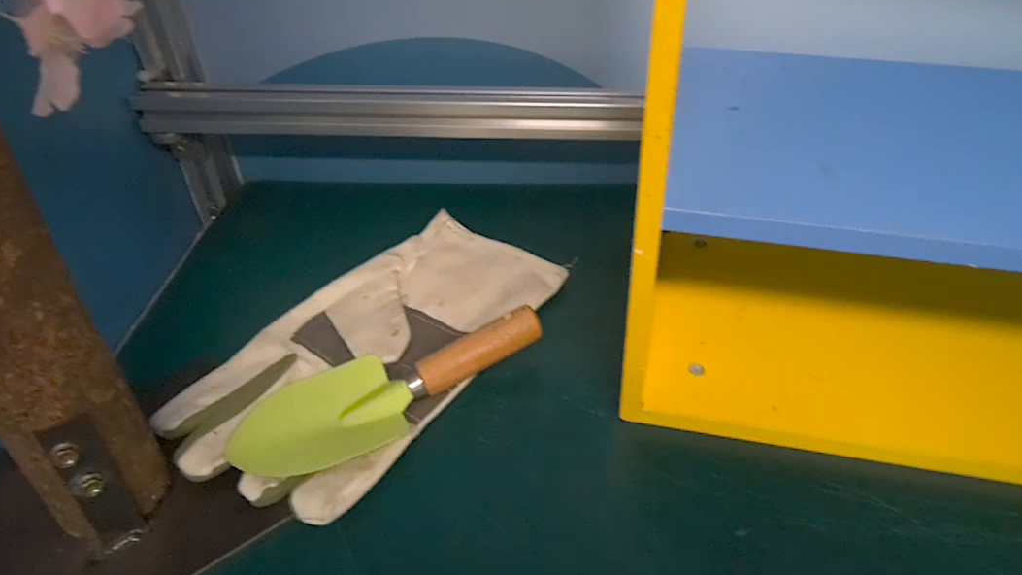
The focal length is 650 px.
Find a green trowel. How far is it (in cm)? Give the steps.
Location: (333, 415)
Endpoints: (370, 357), (400, 437)
Apparent size = √((400 - 370)² + (437 - 357)²) = 85 px
Real size ≈ 5.2 cm
Depth = focal length · real size / apparent size = 650 · 5.2 / 85 = 39.8 cm
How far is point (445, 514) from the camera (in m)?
0.346
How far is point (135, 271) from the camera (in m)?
0.496
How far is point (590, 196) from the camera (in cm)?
55.8
